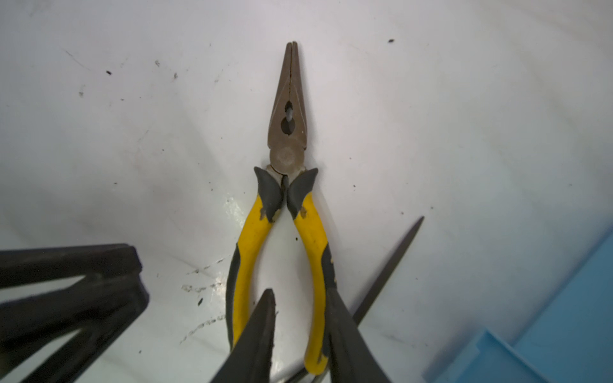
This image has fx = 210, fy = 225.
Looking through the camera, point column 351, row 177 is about 12.3 centimetres away.
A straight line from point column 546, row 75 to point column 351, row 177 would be 12.2 centimetres long.
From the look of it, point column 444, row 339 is 11.8 centimetres from the camera.
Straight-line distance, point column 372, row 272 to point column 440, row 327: 4.6 centimetres.
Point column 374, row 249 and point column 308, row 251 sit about 3.9 centimetres from each other.
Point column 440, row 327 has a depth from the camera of 11.9 centimetres.
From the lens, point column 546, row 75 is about 12.1 centimetres away.
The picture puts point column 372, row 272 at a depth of 12.1 centimetres.
